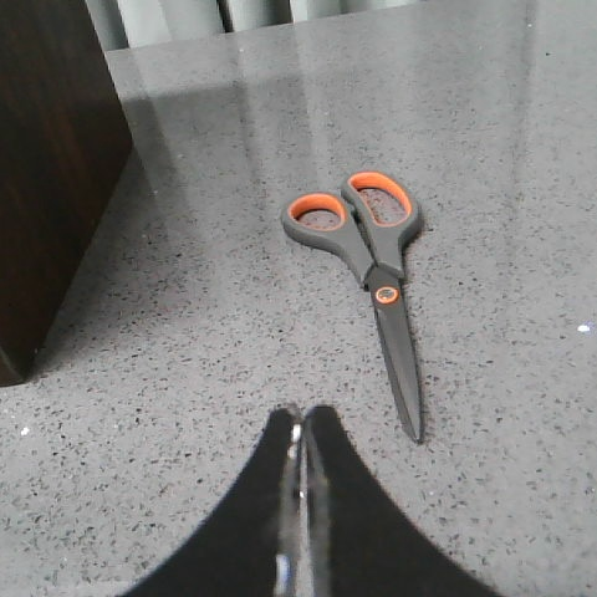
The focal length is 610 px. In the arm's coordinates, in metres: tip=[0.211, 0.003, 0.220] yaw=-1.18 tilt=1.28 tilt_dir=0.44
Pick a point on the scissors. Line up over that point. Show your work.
Scissors: at (370, 236)
Where the gripper would land: below the picture
Gap right in the picture ~ 0.025 m
Gap up in the picture ~ 0.213 m
Picture right, in the arm's axes = (cos(yaw), sin(yaw)) = (cos(-1.18), sin(-1.18)) = (0.381, -0.925)
Picture up, in the arm's axes = (-sin(yaw), cos(yaw)) = (0.925, 0.381)
Move = gap right * picture right + gap up * picture up = 0.025 * (0.381, -0.925) + 0.213 * (0.925, 0.381) = (0.207, 0.058) m
Goal = tip + move = (0.211, 0.003) + (0.207, 0.058) = (0.418, 0.061) m
Distance to move = sqrt(0.207**2 + 0.058**2) = 0.215 m
Lined up to begin with (within 0.02 m)? 0.215 >= 0.02, so no
